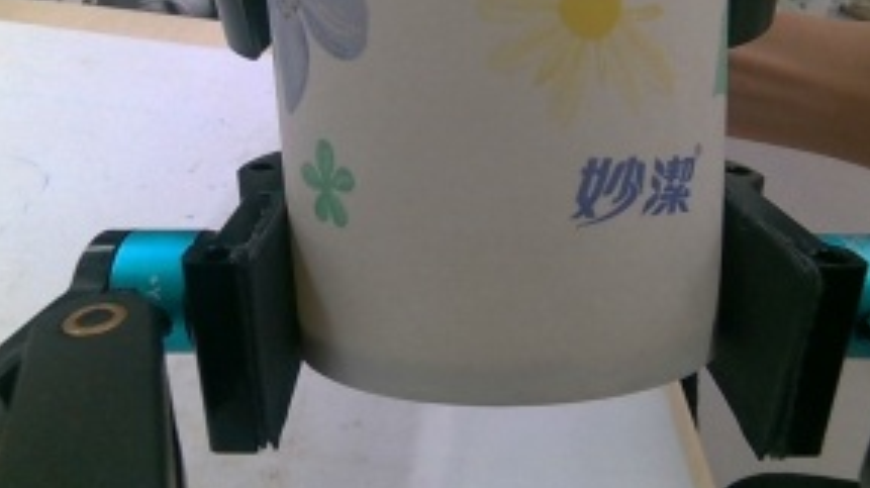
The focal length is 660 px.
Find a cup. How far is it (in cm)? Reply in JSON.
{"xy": [489, 131], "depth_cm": 7.2}
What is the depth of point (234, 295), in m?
0.076
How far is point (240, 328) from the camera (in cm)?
7.7
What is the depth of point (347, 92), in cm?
7.6
